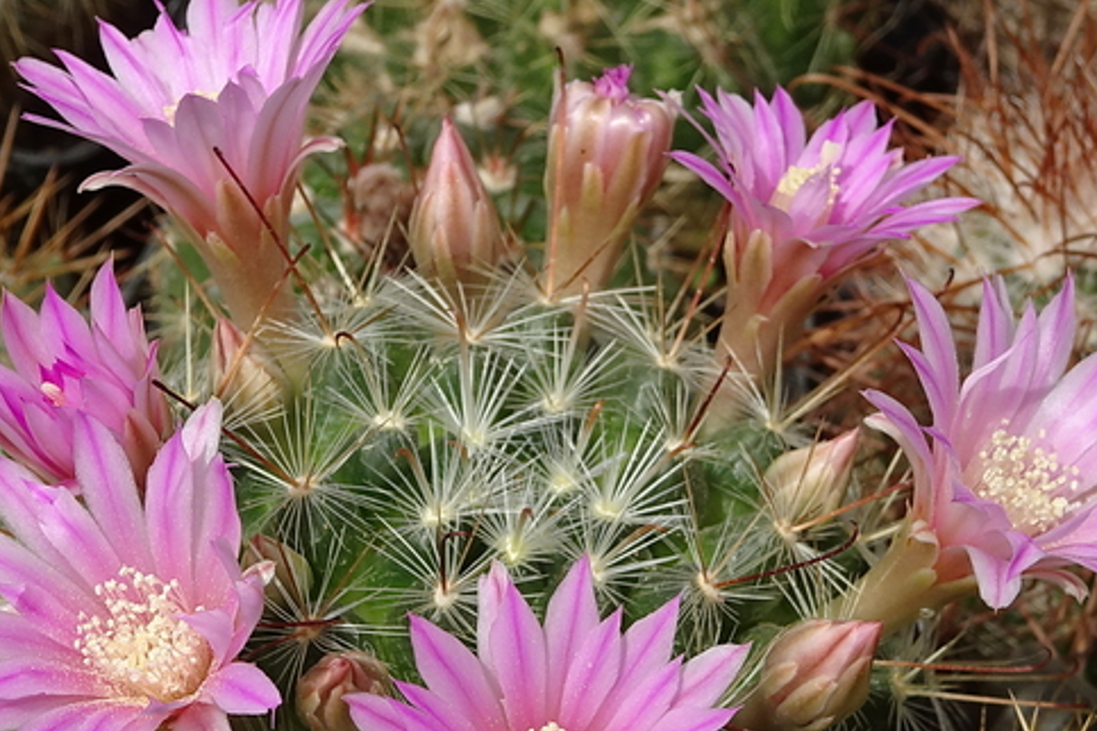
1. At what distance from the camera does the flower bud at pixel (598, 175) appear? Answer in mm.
192 millimeters
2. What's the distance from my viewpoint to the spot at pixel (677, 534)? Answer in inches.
7.3 inches
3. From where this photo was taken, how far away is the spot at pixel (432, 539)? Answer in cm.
17.9 centimeters
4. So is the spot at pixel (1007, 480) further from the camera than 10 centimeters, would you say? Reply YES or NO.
YES
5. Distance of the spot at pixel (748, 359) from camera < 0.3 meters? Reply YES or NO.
YES
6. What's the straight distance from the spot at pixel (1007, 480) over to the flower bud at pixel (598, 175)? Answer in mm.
44 millimeters
